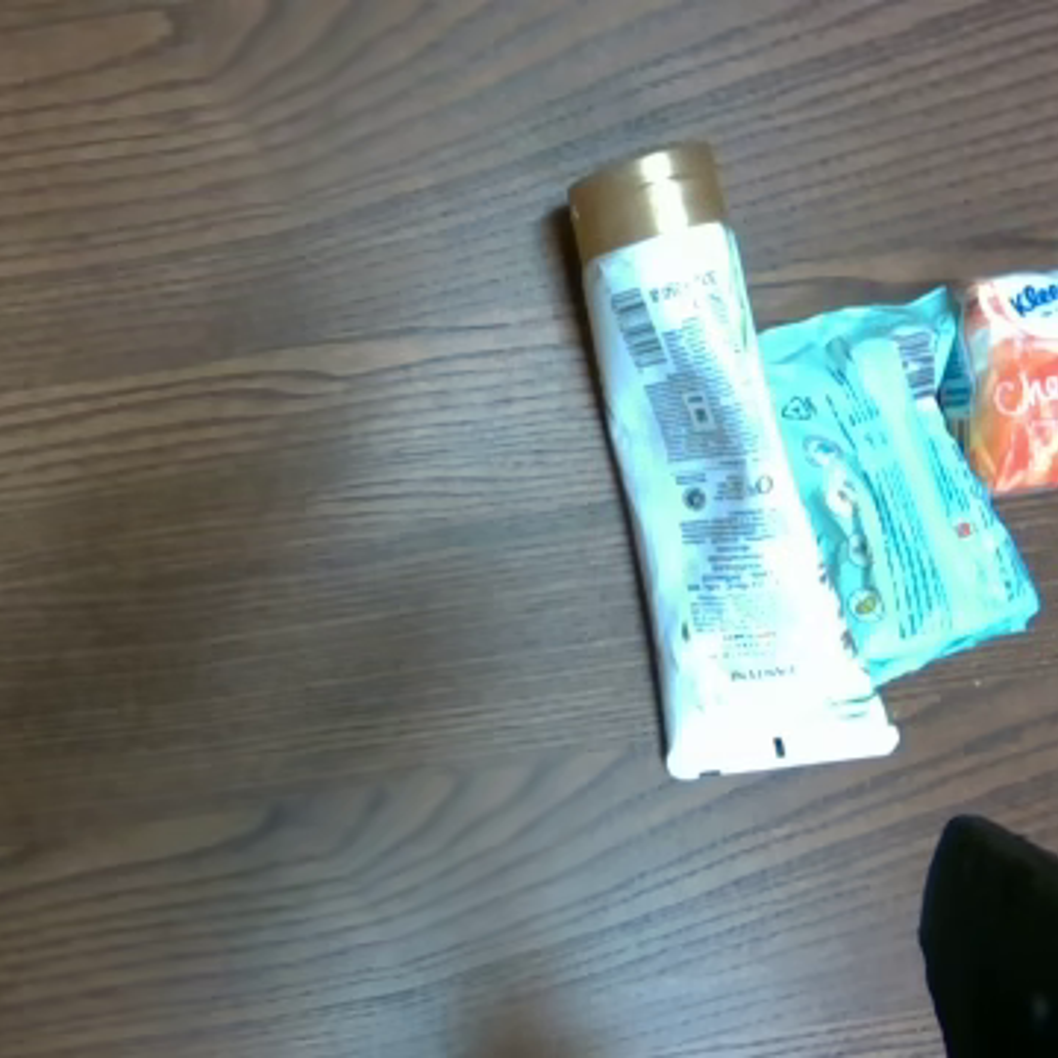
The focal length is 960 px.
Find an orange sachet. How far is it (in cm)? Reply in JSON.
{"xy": [1041, 442], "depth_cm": 31.4}
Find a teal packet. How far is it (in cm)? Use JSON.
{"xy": [924, 568], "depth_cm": 31.9}
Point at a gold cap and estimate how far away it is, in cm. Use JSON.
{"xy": [650, 195], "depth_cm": 29.5}
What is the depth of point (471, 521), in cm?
34.5
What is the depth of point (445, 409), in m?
0.341
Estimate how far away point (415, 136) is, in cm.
33.4
